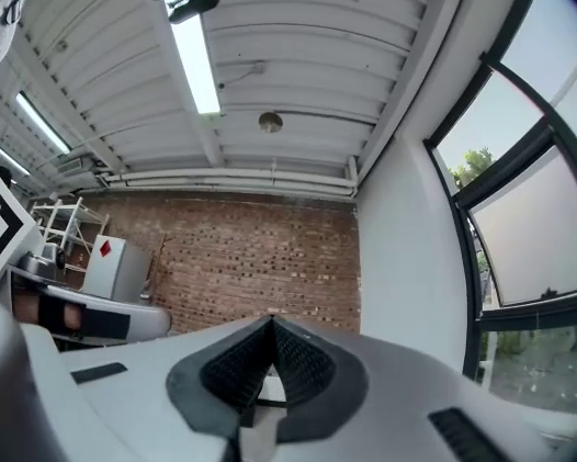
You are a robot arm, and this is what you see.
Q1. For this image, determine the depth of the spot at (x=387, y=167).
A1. about 1.51m

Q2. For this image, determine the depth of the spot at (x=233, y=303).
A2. about 1.67m

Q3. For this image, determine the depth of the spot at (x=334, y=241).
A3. about 2.01m

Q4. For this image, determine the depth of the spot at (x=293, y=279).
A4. about 1.81m

